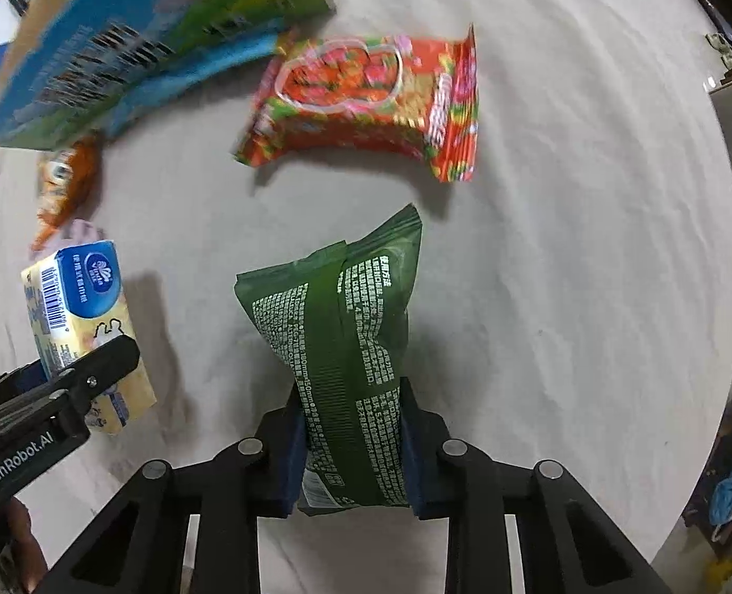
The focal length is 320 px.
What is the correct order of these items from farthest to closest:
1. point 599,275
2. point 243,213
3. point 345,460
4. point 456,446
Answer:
point 243,213
point 599,275
point 345,460
point 456,446

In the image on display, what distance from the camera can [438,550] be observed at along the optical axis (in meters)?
0.131

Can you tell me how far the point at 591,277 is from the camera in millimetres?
126

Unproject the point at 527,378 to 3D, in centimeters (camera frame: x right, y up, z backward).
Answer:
(7.3, -3.6, -12.9)

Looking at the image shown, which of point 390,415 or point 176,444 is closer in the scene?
point 390,415

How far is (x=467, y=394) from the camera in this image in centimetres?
13.6

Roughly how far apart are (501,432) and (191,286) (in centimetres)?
17.6

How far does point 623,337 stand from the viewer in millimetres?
119

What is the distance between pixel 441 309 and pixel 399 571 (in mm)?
154

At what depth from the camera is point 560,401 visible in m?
0.124

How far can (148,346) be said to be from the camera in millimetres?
165

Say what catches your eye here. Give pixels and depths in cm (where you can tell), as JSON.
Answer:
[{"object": "green snack bag", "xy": [348, 345], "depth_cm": 9.2}, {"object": "red bag", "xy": [369, 103]}]

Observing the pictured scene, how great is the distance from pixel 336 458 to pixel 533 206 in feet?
0.445

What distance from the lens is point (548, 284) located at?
0.427 feet

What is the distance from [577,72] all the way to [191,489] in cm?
25.9

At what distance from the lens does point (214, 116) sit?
0.158m

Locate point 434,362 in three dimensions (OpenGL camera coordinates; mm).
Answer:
(31, -29, -140)
